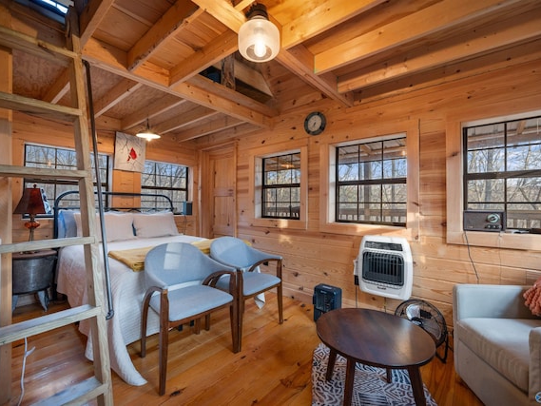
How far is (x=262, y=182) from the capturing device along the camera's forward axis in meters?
3.88

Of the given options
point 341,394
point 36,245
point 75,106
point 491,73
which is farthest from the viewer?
point 491,73

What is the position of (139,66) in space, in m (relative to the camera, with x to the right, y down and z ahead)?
(-1.07, -1.11, 2.05)

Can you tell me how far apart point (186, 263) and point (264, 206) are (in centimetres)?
180

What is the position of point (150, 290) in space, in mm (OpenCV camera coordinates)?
(-859, 628, 1810)

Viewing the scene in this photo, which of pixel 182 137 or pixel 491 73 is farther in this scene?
pixel 182 137

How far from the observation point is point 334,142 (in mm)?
2950

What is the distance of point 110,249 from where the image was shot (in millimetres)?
2628

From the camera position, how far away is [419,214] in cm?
240

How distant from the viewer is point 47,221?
123 inches

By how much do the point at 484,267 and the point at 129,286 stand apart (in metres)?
2.87

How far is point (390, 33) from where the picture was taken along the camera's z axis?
1775mm

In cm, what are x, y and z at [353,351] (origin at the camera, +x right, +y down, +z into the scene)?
(43, 77, 131)

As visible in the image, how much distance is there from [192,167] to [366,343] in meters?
4.19

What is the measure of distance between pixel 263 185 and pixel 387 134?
188 cm

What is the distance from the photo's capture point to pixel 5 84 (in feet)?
4.82

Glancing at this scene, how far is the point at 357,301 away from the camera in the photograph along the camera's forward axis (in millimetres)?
2752

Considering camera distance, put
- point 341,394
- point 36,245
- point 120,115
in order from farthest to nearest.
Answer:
point 120,115, point 341,394, point 36,245

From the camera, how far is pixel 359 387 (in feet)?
5.43

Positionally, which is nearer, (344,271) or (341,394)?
(341,394)

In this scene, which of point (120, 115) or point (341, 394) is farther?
point (120, 115)

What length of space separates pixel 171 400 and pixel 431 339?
62.5 inches

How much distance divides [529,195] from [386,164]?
3.83 ft
